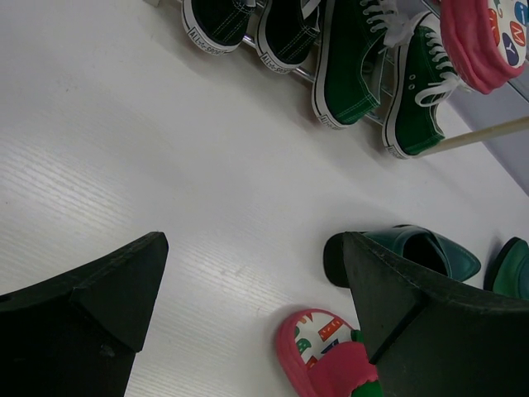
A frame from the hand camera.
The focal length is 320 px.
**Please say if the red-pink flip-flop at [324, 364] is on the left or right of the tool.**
right

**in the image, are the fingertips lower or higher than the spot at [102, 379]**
higher

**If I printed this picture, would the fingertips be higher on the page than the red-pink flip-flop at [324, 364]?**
yes

